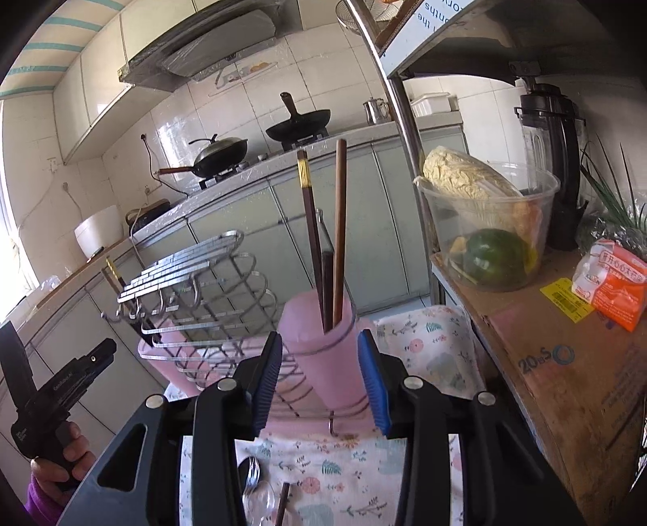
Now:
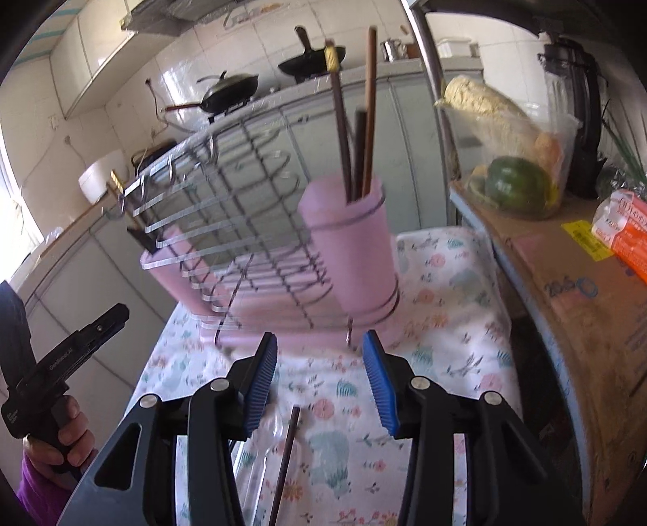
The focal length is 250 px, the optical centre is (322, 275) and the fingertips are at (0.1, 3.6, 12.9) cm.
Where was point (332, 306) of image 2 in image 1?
[313, 403]
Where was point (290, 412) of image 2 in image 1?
[280, 487]
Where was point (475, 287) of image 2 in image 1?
[451, 370]
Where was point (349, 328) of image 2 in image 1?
[330, 418]
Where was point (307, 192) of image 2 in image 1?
[287, 311]
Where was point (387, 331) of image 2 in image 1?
[365, 419]
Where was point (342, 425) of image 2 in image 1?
[327, 498]
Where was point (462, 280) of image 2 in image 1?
[439, 364]
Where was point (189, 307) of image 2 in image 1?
[184, 389]
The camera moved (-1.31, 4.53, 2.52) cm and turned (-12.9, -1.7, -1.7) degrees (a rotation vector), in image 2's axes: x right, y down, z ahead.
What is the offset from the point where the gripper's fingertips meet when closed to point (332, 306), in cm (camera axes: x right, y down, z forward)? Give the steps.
Match in image 1: (313, 403)
Lens distortion: too large to triangulate
Depth by eye ≈ 26.3 cm
Right of the camera = (x - centre x) * depth / focal length = (332 - 322) * 26.3 / 250 = 1.1 cm
Down from the camera = (y - centre y) * depth / focal length = (306 - 275) * 26.3 / 250 = 3.3 cm
From the fingertips = (right, down, depth) - fingertips = (1.1, 3.3, 26.3) - (0.1, 3.6, 12.9) = (1.0, -0.3, 13.4) cm
Between the fingers? no
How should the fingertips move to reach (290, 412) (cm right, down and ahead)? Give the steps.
Match in image 1: (280, 487)
Lens distortion: too large to triangulate
Depth by eye ≈ 22.4 cm
Right of the camera ≈ -3.3 cm
Down from the camera ≈ 13.9 cm
From the fingertips = (right, down, depth) - fingertips = (-3.3, 13.9, 22.4) - (0.1, 3.6, 12.9) = (-3.4, 10.3, 9.5) cm
Between the fingers? no
